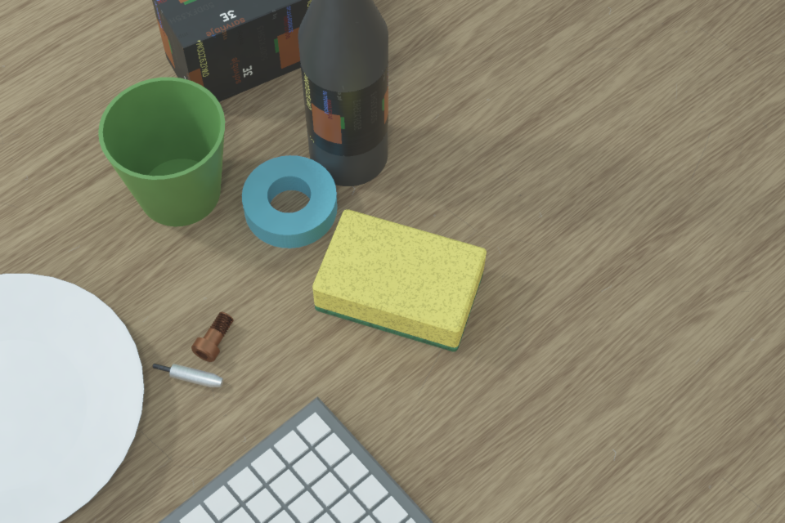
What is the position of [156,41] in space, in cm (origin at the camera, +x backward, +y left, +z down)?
(-96.0, 19.1, -17.8)

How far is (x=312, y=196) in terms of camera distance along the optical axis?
86.5 cm

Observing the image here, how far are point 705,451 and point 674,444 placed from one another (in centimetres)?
2.1

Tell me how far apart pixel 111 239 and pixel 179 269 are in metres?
0.057

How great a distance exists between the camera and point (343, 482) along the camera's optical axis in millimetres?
764

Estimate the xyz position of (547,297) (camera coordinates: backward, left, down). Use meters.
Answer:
(-0.847, -0.110, 0.026)

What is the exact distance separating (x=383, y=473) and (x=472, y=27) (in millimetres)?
392

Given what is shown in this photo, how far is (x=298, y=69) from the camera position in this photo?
94.7cm

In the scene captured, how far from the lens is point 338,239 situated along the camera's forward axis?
2.723ft

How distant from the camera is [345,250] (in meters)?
0.825

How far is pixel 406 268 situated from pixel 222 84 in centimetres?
22.1

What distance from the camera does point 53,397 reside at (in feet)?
2.632

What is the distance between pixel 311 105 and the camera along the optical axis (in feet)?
2.695

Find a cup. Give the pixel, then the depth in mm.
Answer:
[167, 145], 885 mm

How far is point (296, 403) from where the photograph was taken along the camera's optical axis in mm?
806

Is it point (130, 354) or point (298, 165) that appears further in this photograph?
point (298, 165)

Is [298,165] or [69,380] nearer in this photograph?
[69,380]

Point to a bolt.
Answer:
(213, 338)
